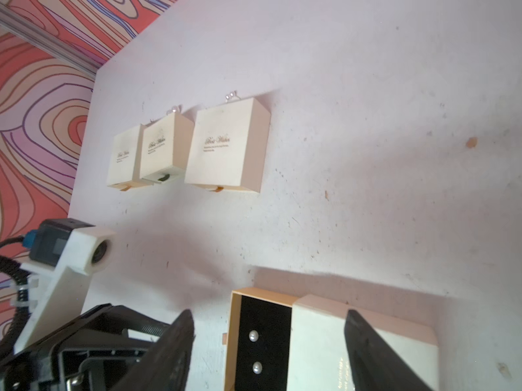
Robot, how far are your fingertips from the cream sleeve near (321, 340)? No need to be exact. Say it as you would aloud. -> nine centimetres
